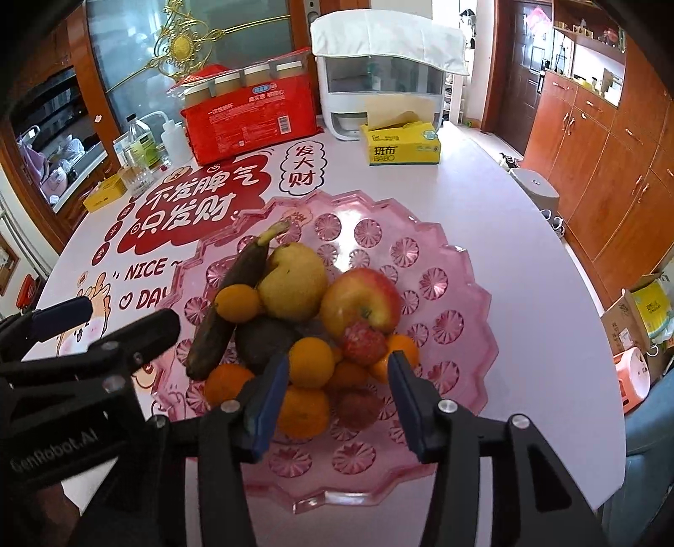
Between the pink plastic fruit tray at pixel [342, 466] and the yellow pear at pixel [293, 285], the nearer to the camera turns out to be the pink plastic fruit tray.
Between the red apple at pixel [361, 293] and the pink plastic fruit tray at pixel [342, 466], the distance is 0.12 m.
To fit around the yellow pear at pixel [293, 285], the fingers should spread 0.05 m.
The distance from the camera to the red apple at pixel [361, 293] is 0.19 m.
